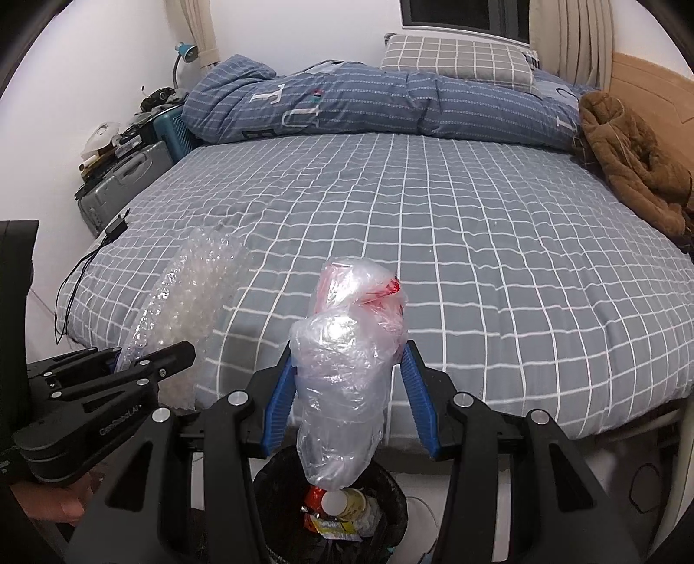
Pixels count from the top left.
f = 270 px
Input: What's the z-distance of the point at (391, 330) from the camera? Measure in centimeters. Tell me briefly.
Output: 11.2cm, roughly.
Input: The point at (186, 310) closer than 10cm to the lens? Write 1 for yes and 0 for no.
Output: 0
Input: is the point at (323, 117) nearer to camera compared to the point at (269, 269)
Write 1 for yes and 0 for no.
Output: 0
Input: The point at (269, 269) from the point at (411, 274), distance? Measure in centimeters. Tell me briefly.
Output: About 19.4cm apart.
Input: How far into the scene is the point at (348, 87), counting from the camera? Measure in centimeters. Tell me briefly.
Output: Roughly 70.3cm from the viewpoint.
